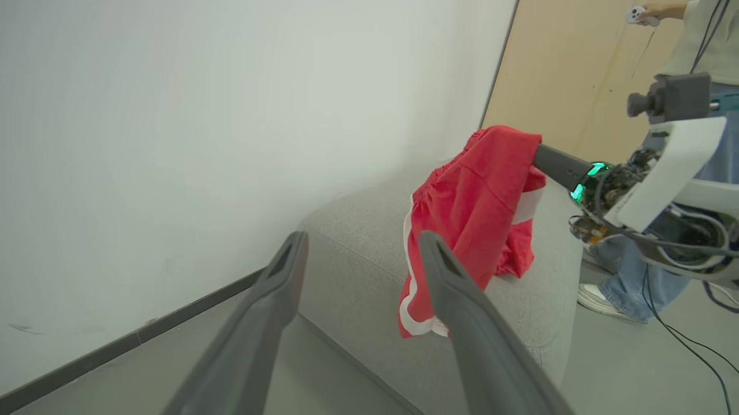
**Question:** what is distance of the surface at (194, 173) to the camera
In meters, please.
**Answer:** Depth: 0.650 meters.

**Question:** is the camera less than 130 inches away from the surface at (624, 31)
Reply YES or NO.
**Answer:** YES

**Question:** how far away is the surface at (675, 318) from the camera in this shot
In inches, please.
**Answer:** The depth is 40.7 inches.

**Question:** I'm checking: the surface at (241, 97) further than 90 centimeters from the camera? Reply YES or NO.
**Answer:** NO

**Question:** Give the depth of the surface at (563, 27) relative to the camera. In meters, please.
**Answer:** Depth: 1.507 meters.

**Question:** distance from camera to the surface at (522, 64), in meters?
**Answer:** 1.673 meters or so.

